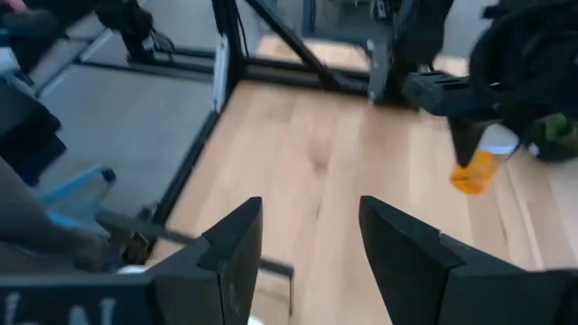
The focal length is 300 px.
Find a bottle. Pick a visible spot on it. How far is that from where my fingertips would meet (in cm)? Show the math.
Where the fingertips would meet: at (316, 211), depth ≈ 10.9 cm
Bottle: at (477, 170), depth ≈ 29.6 cm
Ahead = object depth − fingertip depth = 29.6 − 10.9 = 18.7 cm
Right of the fingertips ≈ 18.1 cm
Down from the fingertips ≈ -1.0 cm
Distance = √(ahead² + right² + down²) = √(18.7² + 18.1² + (-1.0)²) = 26.0 cm
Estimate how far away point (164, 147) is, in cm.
162.4
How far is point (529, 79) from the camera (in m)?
0.22
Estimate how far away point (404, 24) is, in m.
0.49
